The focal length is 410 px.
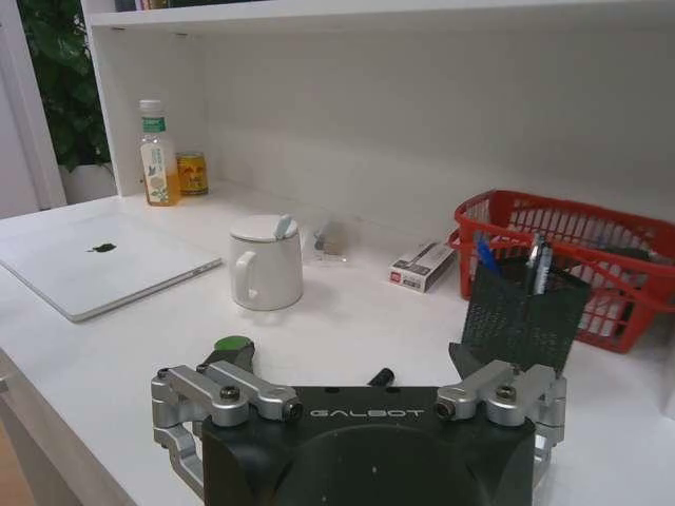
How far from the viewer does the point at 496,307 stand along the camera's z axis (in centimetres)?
37.3

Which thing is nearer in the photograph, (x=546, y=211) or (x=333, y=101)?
(x=546, y=211)

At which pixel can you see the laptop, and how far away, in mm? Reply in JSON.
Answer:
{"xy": [100, 265], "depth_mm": 564}

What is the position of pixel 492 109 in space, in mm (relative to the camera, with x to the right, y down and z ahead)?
(227, -212, 587)

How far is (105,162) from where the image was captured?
2238mm

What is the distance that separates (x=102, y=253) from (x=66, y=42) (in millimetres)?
1873

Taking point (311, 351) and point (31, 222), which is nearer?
point (311, 351)

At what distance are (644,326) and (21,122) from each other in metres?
2.325

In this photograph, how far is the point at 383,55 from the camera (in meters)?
0.660

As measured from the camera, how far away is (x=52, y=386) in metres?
0.371

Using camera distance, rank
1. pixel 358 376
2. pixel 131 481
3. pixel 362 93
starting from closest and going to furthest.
pixel 131 481
pixel 358 376
pixel 362 93

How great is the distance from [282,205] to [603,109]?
573mm

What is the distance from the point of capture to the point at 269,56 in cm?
80.4

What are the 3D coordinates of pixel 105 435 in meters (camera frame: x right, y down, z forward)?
(-0.180, 0.141, 0.324)

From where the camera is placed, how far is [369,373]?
403 millimetres

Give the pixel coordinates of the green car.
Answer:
(233, 346)

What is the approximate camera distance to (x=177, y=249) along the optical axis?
61.9 cm

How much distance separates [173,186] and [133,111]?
0.181 metres

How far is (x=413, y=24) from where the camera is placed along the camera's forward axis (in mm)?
495
